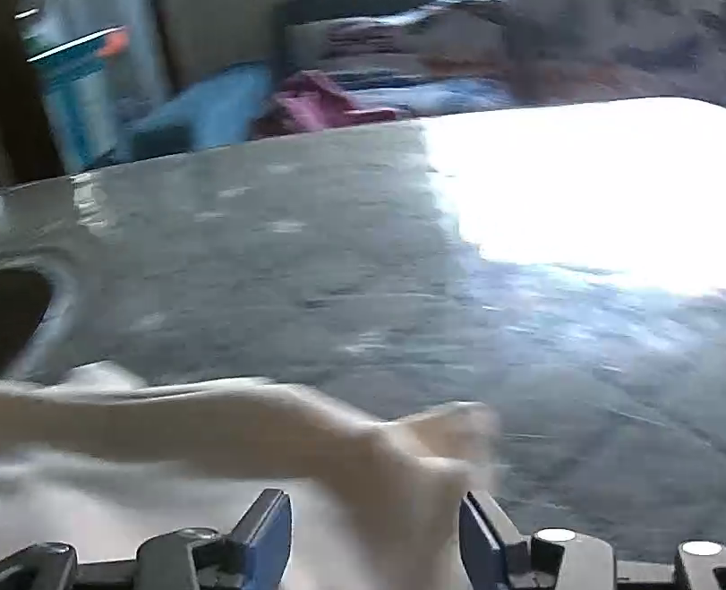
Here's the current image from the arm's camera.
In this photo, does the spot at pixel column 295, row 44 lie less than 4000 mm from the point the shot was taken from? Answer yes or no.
yes

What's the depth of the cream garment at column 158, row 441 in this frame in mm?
approx. 224 mm

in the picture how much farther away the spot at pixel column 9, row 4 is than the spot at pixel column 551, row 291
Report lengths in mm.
approx. 1891 mm

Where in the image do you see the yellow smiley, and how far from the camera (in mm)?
I can't find the yellow smiley in this picture.

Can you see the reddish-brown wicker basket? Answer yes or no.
no

